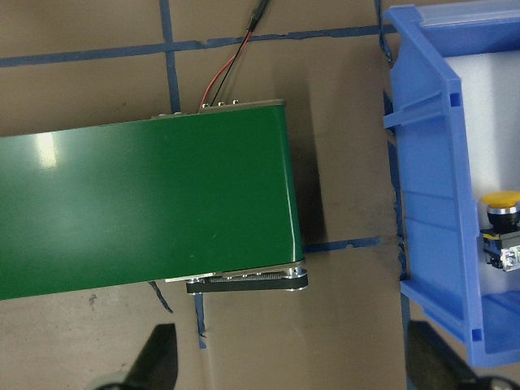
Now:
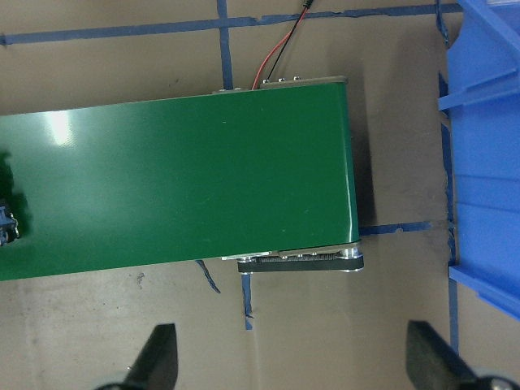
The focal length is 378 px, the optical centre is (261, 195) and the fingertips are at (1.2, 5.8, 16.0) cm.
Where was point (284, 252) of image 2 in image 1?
[230, 272]
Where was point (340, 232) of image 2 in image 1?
[282, 253]
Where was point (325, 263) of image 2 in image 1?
[270, 283]
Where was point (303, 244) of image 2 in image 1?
[247, 265]
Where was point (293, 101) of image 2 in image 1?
[233, 124]
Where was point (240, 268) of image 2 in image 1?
[188, 289]
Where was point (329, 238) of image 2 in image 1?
[272, 258]
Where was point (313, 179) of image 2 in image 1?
[255, 201]
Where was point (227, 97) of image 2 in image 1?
[169, 121]
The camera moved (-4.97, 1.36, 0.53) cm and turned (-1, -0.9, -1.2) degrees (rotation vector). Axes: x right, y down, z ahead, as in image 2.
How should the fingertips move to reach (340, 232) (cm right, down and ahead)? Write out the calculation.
Match in image 1: (282, 253)
Lens distortion: small
Without the rotation = (282, 253) rotated by (1, 0.9, 1.2) degrees = (287, 247)
Shift in x = 287 - 340 = -53 px
Pixels from centre = 287 - 261 = 26 px
Depth = (focal length * move right - pixels from centre * move ahead) / shift = (378 * (-4.97) - 26 * 0.53) / (-53) = (-1878.66 - 13.78) / (-53) = -1892.44 / (-53) = 35.7 cm
Right of the camera = (x - centre x) * depth / focal length = (340 - 261) * 35.7 / 378 = 7.5 cm
Down from the camera = (y - centre y) * depth / focal length = (232 - 195) * 35.7 / 378 = 3.5 cm
Offset = (right, down, depth) - fingertips = (7.5, 3.5, 35.7) - (1.2, 5.8, 16.0) = (6.3, -2.3, 19.7) cm
If I closed now, would that point be between the fingertips? no
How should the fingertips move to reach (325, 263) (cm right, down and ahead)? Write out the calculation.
Match in image 1: (270, 283)
Lens distortion: small
Without the rotation = (270, 283) rotated by (1, 0.9, 1.2) degrees = (274, 276)
Shift in x = 274 - 325 = -51 px
Pixels from centre = 274 - 261 = 13 px
Depth = (focal length * move right - pixels from centre * move ahead) / shift = (378 * (-4.97) - 13 * 0.53) / (-51) = (-1878.66 - 6.89) / (-51) = -1885.55 / (-51) = 37.0 cm
Right of the camera = (x - centre x) * depth / focal length = (325 - 261) * 37.0 / 378 = 6.3 cm
Down from the camera = (y - centre y) * depth / focal length = (263 - 195) * 37.0 / 378 = 6.7 cm
Offset = (right, down, depth) - fingertips = (6.3, 6.7, 37.0) - (1.2, 5.8, 16.0) = (5.1, 0.9, 21.0) cm
If I closed now, would that point be between the fingertips? no
